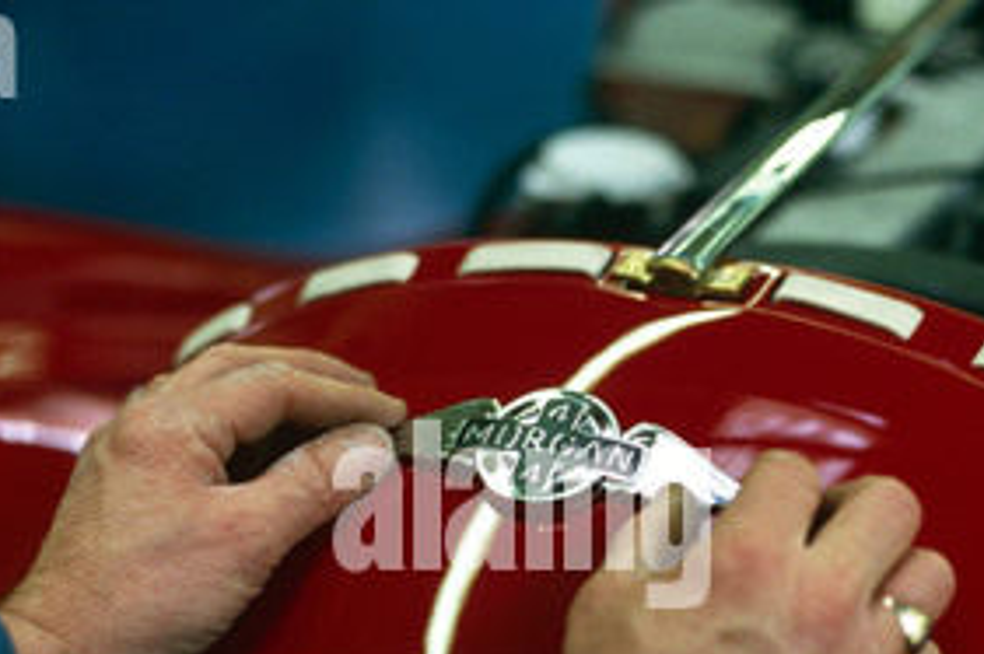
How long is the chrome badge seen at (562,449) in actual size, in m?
Roughly 0.120 metres
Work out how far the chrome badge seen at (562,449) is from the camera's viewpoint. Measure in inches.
Roughly 34.1 inches
